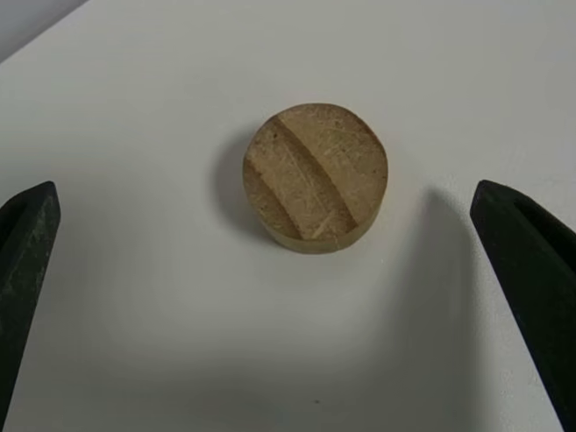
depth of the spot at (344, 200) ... 4.9 in
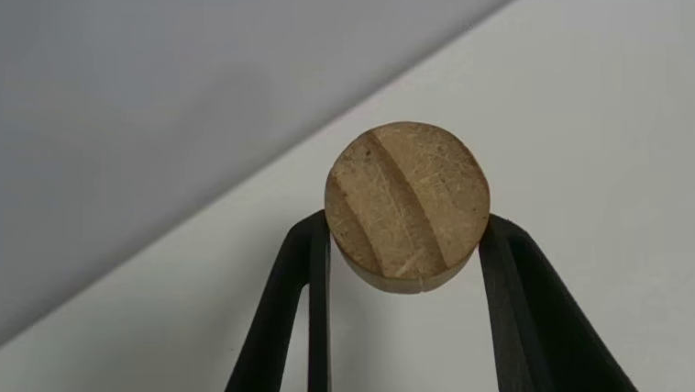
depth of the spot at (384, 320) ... 7.5 in
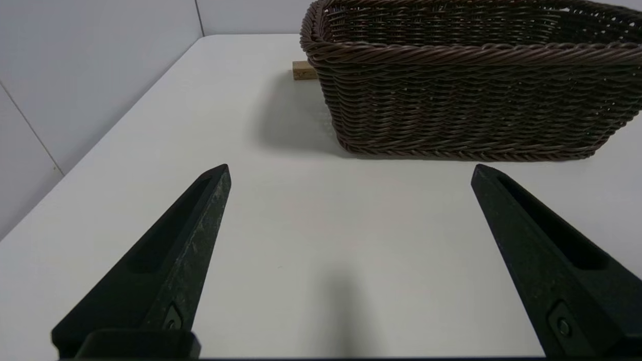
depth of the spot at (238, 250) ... 9.4 in
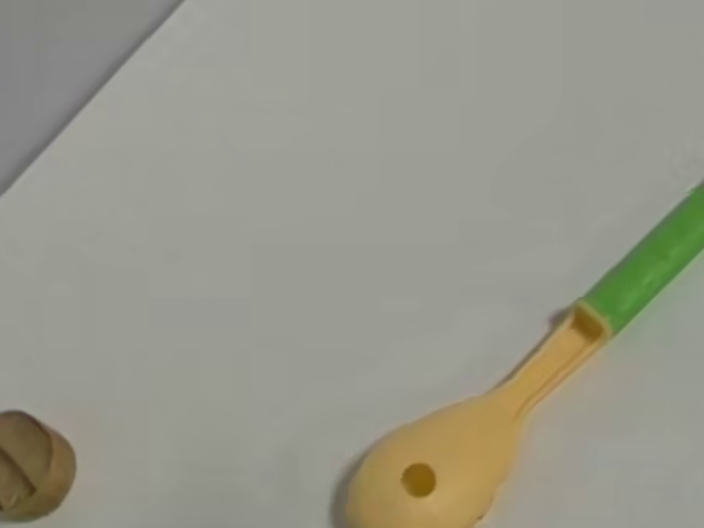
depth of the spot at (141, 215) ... 15.0 in
